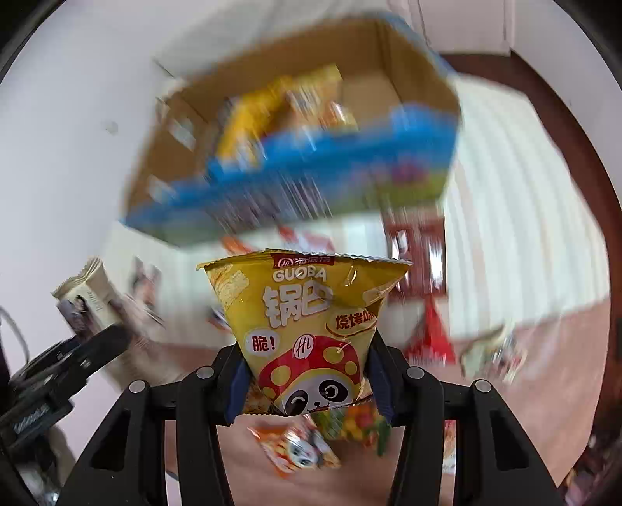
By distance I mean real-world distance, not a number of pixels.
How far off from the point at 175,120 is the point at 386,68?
0.324 m

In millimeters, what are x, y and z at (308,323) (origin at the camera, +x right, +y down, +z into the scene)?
(0, 23, 88)

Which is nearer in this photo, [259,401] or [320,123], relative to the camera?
[259,401]

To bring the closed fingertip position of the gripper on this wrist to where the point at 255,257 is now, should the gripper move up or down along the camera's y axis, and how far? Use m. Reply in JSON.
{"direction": "up", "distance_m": 0.038}

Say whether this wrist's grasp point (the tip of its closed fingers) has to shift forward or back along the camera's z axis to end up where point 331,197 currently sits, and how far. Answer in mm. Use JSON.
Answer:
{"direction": "forward", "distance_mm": 77}

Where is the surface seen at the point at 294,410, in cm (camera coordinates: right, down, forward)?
(-0.5, 6.3, 8.8)

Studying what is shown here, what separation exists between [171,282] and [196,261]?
68 millimetres

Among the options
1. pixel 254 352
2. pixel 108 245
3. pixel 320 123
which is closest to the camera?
pixel 254 352

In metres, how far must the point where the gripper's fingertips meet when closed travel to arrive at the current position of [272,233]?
0.167

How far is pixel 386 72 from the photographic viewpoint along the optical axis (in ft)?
0.851

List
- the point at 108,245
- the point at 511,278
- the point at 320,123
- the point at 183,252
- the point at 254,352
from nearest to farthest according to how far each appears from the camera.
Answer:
the point at 254,352 → the point at 511,278 → the point at 320,123 → the point at 183,252 → the point at 108,245

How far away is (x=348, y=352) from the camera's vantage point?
90 millimetres

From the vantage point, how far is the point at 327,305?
8.8 cm

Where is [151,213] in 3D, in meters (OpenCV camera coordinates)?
(-0.158, -0.049, 0.203)

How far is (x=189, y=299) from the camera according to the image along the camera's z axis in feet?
1.050

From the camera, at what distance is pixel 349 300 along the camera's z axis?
0.088m

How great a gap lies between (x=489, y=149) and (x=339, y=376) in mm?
287

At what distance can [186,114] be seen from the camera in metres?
0.293

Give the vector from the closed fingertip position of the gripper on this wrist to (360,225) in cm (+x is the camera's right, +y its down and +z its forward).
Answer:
(5.4, -7.4, 11.4)

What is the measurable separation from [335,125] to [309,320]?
9.05 inches

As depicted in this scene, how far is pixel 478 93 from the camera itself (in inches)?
7.77

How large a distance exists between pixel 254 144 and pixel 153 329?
1.127ft

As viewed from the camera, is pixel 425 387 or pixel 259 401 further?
pixel 259 401

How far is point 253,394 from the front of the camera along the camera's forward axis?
0.092 metres

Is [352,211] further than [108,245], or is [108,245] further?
[108,245]

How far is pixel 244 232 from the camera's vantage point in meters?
0.276

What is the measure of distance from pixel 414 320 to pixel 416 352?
3.5 cm
